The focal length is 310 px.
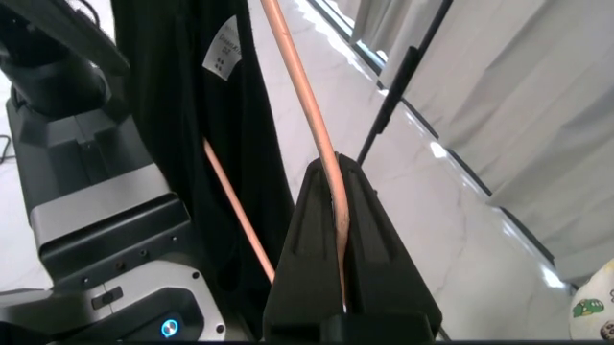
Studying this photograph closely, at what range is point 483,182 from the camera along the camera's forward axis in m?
1.643

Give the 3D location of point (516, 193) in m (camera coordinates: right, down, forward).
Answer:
(1.016, 0.097, 1.480)

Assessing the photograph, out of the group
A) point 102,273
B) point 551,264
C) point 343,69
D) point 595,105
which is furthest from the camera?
point 343,69

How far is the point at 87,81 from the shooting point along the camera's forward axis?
1.301 ft

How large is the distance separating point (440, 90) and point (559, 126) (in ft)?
2.095

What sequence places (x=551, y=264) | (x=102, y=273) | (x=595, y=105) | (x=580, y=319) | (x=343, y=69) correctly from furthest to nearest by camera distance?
(x=343, y=69) > (x=551, y=264) > (x=595, y=105) > (x=580, y=319) > (x=102, y=273)

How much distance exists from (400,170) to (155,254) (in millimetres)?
1441

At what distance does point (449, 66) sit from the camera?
1692mm

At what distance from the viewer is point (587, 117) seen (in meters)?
1.190

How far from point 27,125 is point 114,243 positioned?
7.96 inches

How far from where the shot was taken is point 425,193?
1555 mm

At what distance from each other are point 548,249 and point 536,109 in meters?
0.650

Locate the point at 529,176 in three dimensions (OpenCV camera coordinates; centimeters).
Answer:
(102.6, 1.8, 141.0)

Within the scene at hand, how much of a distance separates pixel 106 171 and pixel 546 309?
1.647 metres

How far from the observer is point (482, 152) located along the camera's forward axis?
162.9 centimetres

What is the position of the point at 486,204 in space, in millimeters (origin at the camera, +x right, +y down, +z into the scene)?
(934, 163, 1588)

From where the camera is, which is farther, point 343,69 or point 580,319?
point 343,69

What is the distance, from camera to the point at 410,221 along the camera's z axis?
4.686 ft

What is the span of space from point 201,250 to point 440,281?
3.892 feet

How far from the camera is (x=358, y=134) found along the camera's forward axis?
1721 millimetres

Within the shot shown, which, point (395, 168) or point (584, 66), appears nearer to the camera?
point (584, 66)

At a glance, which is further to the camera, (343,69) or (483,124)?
(343,69)

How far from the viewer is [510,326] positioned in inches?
47.44
